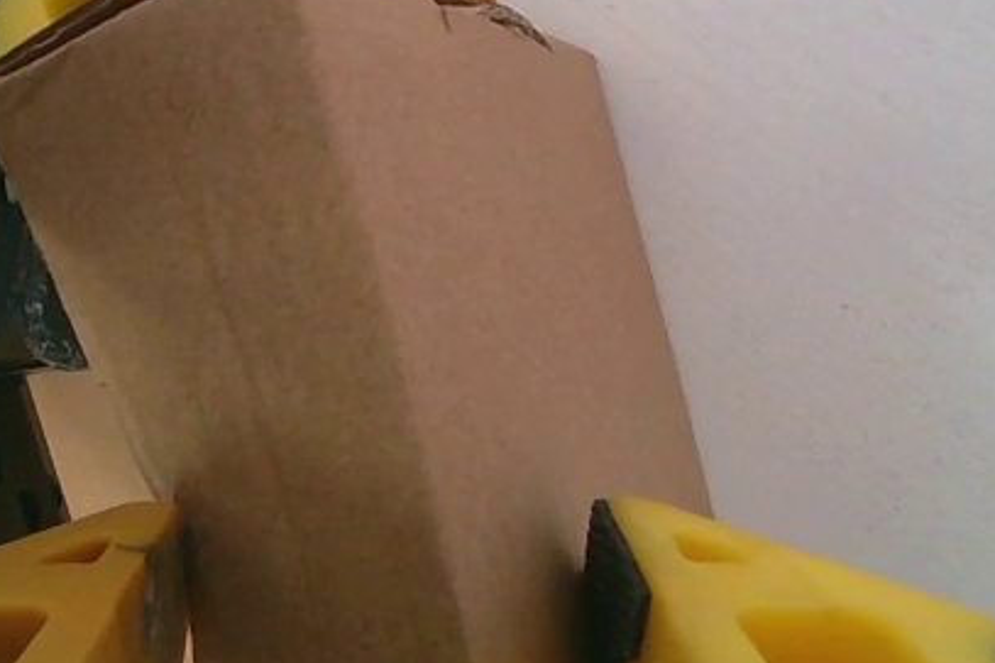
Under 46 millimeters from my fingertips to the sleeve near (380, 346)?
yes
